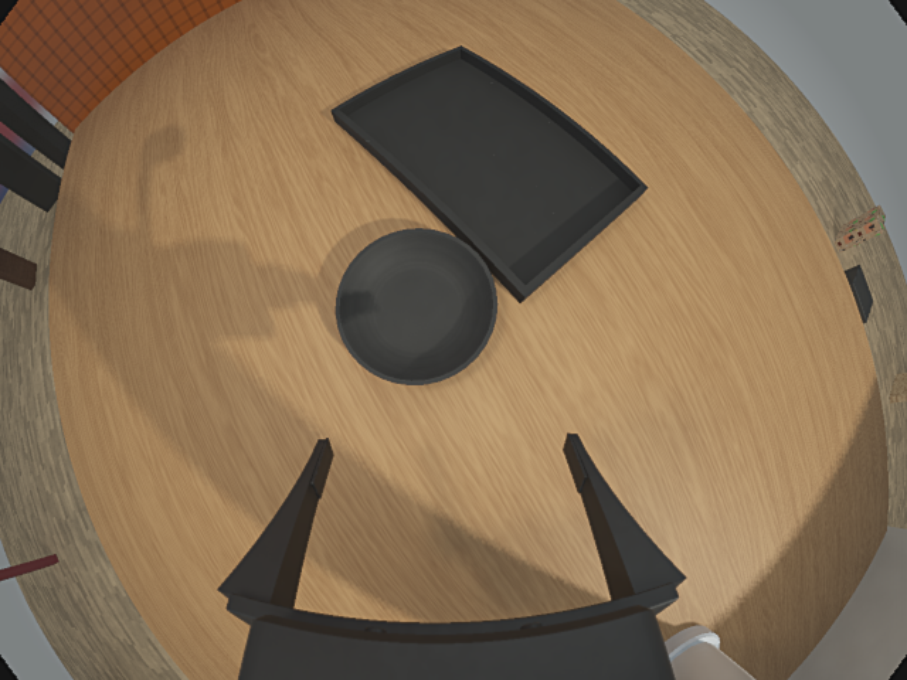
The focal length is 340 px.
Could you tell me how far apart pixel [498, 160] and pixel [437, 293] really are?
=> 0.13 m
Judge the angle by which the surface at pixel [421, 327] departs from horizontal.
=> 0°
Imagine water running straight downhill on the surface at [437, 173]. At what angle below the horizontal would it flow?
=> 0°
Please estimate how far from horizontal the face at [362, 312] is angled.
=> 33°
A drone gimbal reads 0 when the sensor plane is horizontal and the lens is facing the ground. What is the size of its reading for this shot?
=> 10°
